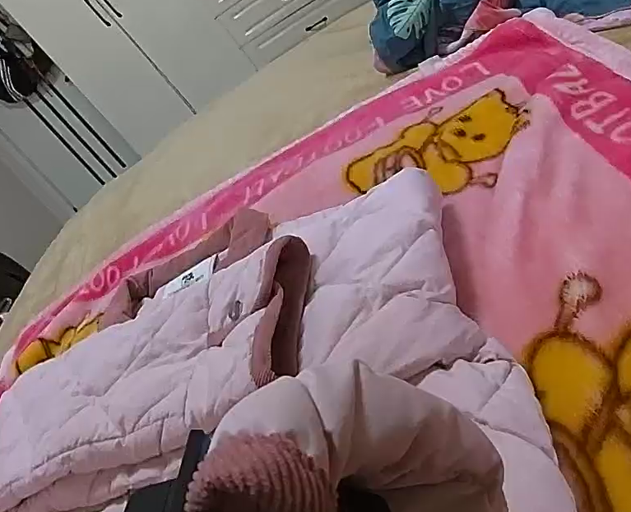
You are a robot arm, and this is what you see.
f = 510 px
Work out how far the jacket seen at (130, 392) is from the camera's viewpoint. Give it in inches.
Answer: 13.3 in
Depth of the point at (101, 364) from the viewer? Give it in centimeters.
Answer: 38.9 cm
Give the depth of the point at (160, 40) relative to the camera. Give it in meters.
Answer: 2.356 m
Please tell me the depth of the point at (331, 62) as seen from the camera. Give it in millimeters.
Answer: 1147 mm
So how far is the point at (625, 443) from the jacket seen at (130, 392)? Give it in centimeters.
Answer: 31.8 cm
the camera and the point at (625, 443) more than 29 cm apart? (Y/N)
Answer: N
